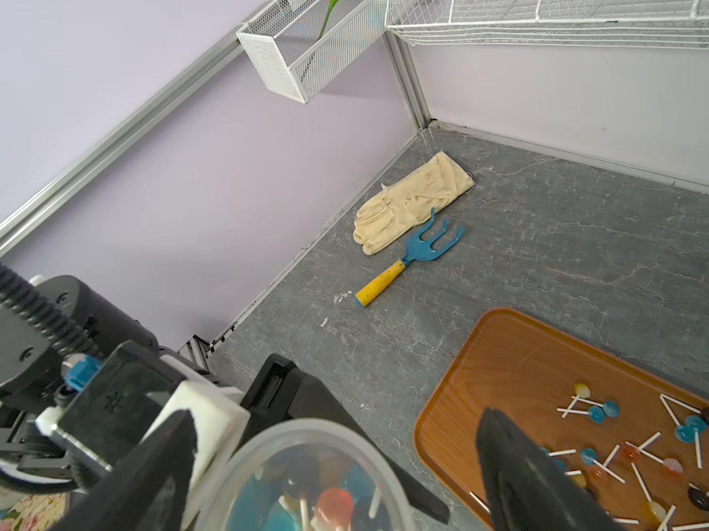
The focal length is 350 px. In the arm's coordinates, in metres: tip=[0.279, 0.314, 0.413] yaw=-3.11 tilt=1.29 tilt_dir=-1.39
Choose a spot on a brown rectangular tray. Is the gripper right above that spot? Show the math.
Brown rectangular tray: pixel (490, 362)
Where the gripper would land: below the picture
Gap right in the picture ≈ 0.031 m
Gap up in the picture ≈ 0.186 m
Picture right, in the arm's axes = (cos(yaw), sin(yaw)) = (cos(-3.11), sin(-3.11)) = (-1.000, -0.032)
Picture up, in the arm's axes = (-sin(yaw), cos(yaw)) = (0.032, -1.000)
Move = gap right · picture right + gap up · picture up = 0.031 · (-1.000, -0.032) + 0.186 · (0.032, -1.000) = (-0.025, -0.187) m
New position = tip + move = (0.279, 0.314) + (-0.025, -0.187) = (0.254, 0.127) m
Distance to move = √((-0.025)² + (-0.187)²) = 0.189 m
Lined up (within 0.02 m)? 0.189 ≥ 0.02, so no
